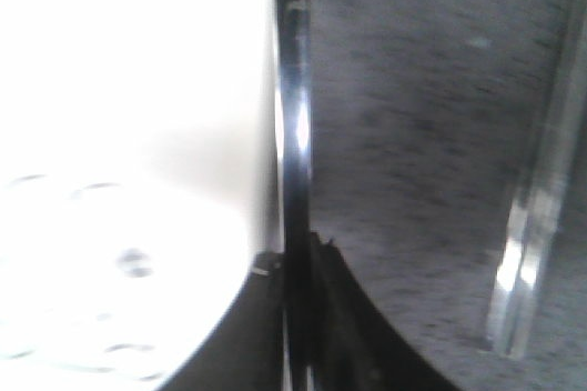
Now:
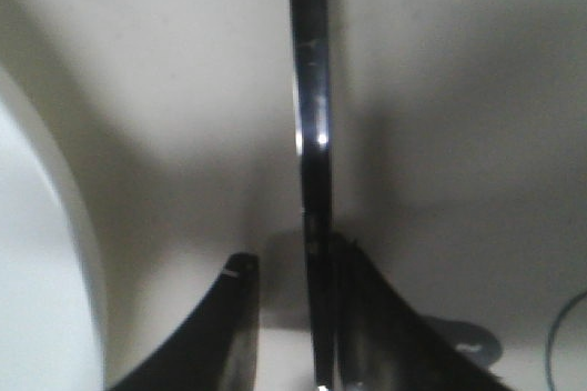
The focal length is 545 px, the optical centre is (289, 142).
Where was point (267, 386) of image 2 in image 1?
out of view
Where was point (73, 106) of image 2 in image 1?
out of view
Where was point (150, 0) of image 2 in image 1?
out of view
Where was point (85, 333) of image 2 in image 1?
out of view
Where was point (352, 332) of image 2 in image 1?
on the gripper
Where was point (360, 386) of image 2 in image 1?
on the gripper
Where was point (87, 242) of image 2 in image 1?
out of view
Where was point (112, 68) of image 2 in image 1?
out of view
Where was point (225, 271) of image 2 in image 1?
on the gripper
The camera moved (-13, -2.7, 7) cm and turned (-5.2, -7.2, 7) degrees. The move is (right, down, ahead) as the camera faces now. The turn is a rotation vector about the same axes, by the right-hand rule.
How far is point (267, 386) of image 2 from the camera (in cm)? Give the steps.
Same point in image 1: out of view, so can't triangulate
Estimated depth ≈ 13.7 cm
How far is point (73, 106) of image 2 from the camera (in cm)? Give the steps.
Same point in image 1: out of view, so can't triangulate
Estimated depth ≈ 11.9 cm
